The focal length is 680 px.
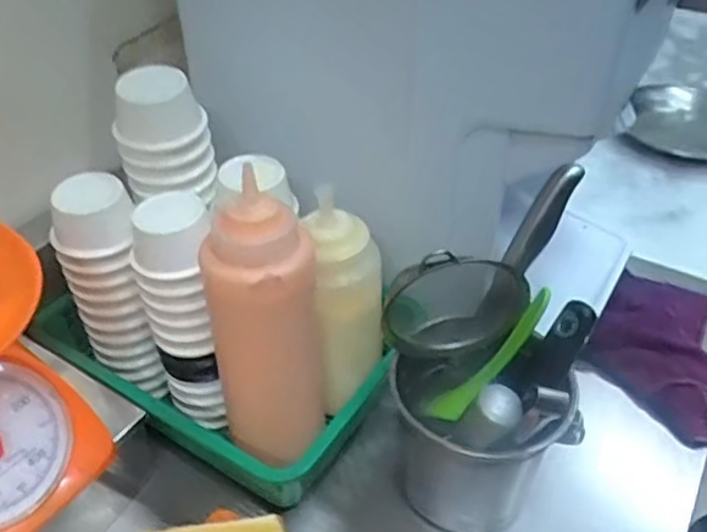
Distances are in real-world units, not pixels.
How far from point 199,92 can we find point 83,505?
1.235 ft

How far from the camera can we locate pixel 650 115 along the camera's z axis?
1.079 m

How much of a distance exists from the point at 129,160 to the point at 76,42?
15.8 cm

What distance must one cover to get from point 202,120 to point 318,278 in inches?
6.28

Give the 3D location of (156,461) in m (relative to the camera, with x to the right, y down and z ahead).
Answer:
(-0.172, 0.171, 0.595)

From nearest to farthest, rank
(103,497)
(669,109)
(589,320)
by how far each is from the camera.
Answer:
(589,320) < (103,497) < (669,109)

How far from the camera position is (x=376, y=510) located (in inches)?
22.32

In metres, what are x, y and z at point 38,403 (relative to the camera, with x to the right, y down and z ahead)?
(-0.217, 0.095, 0.471)

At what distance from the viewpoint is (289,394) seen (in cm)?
52.8

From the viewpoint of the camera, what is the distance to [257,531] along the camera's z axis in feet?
1.607

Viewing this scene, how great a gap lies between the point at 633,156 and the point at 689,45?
21.34 inches

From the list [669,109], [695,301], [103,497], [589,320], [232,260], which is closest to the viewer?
[232,260]

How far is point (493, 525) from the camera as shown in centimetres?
54.0

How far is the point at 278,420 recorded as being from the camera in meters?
0.546

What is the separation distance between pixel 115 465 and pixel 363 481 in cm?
21.4

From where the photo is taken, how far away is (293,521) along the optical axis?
558mm

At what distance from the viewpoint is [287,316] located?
47.5 centimetres

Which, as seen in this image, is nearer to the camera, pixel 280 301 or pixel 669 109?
pixel 280 301

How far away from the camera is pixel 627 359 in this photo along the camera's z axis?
64.9 cm

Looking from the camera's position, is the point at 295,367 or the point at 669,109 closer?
the point at 295,367

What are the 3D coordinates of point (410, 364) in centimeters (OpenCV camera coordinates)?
(4.6, 7.9, 55.2)

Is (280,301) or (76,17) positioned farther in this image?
(76,17)

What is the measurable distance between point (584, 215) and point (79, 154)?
1.826ft
